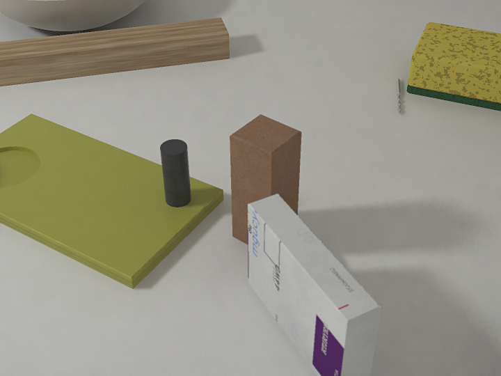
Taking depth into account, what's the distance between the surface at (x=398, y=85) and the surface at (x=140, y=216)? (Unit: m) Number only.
0.258
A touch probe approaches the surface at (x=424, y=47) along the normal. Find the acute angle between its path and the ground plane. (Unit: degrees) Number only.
90
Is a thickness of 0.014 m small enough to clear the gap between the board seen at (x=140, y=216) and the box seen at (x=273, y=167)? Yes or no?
yes
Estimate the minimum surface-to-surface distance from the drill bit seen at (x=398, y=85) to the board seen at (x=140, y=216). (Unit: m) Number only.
0.170
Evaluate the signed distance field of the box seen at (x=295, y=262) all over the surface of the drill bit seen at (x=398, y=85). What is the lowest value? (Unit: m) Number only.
0.200
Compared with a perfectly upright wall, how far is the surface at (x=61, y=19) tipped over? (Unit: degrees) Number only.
33
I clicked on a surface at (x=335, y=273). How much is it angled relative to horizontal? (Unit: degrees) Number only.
0
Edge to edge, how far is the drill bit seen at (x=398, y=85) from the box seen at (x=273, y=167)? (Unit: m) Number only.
0.162
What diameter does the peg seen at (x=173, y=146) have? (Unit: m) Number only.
0.017
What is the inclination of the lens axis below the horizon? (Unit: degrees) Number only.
39
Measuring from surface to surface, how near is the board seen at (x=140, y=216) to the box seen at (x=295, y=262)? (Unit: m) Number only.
0.055
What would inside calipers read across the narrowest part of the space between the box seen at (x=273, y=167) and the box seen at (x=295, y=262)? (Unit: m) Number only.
0.013
